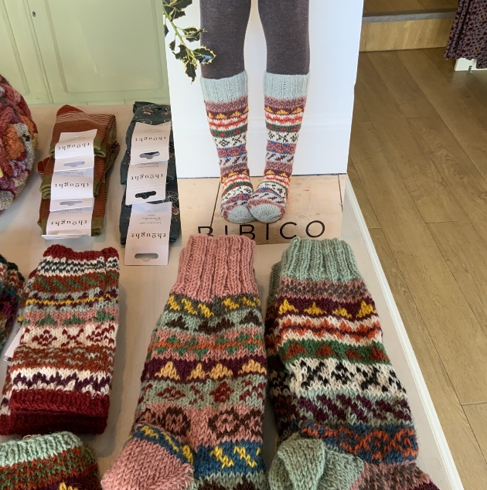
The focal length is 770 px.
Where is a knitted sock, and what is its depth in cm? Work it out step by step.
Location: (335, 379)
Endpoints: (303, 240), (359, 488)
Size in the image = sqrt((359 - 303)**2 + (488 - 240)**2) = 254 px
Real size ~ 28.0 cm
Depth = focal length * real size / size in the image = 770 * 28.0 / 254 = 84.9 cm
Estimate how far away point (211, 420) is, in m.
0.82
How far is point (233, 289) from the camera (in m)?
0.94
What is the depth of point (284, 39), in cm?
92.7
